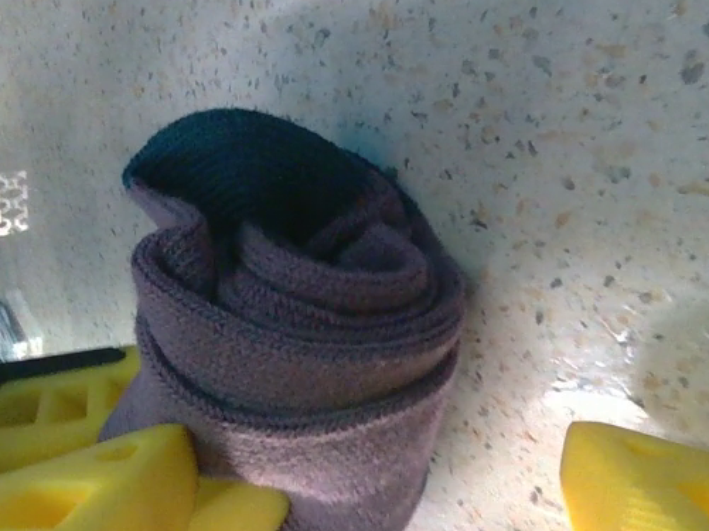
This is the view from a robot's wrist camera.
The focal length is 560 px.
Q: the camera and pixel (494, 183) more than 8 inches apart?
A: No.
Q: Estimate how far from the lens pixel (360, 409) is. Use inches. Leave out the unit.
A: 3.5
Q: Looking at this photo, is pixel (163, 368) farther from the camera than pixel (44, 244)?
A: No.
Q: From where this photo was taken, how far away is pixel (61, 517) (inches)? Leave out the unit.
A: 3.0
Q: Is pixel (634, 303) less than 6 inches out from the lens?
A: Yes.
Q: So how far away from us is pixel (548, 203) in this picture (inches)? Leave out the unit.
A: 3.9
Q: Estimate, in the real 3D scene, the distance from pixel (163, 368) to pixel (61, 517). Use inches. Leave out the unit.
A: 1.0
